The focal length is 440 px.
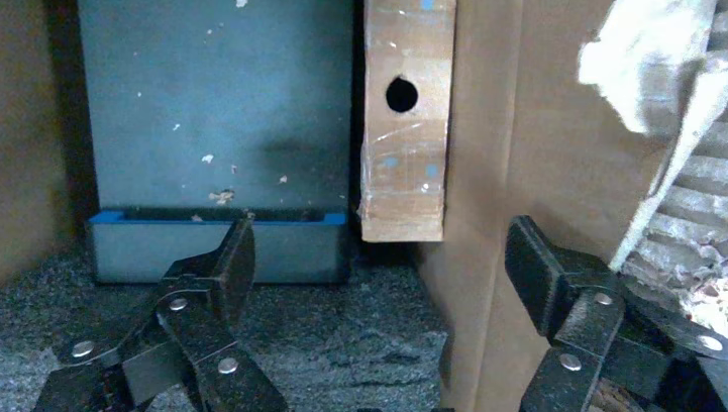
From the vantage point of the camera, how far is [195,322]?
96 mm

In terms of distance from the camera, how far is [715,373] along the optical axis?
0.284 ft

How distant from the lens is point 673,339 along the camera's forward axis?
9.5 cm

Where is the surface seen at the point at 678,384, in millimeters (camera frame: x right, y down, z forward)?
(67, 38, 94)

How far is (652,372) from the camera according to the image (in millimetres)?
97

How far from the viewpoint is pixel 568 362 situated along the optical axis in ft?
0.281

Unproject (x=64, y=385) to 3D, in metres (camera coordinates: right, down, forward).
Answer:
(-0.057, 0.034, 0.081)

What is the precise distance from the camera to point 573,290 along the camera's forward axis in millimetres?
111

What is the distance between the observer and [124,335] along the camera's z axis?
0.095 meters

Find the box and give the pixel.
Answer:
[407,105]

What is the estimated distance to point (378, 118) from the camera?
0.222m
